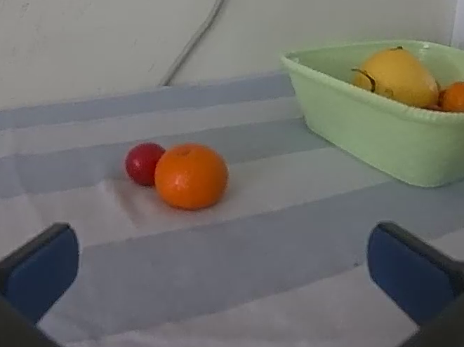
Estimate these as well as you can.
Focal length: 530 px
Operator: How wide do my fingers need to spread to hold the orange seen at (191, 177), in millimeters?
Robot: Roughly 38 mm.
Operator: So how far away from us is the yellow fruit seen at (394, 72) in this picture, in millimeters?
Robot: It's 350 mm away.
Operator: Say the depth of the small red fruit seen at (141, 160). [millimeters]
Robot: Looks like 288 mm.
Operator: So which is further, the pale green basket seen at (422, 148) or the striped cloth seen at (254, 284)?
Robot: Looks like the pale green basket.
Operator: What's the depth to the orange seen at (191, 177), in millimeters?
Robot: It's about 264 mm away.
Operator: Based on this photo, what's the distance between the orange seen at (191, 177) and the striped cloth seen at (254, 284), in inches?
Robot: 2.7 in or so.
